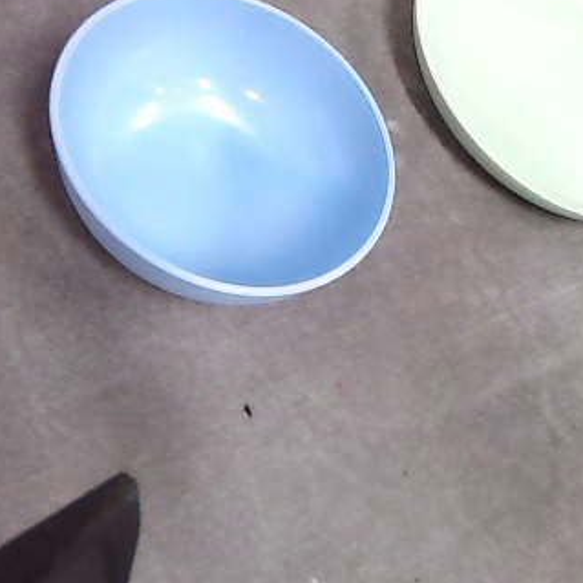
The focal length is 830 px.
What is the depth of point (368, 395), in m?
0.368
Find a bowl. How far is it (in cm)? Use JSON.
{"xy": [220, 141], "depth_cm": 37.4}
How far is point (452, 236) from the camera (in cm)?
42.6
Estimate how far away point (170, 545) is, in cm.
30.6
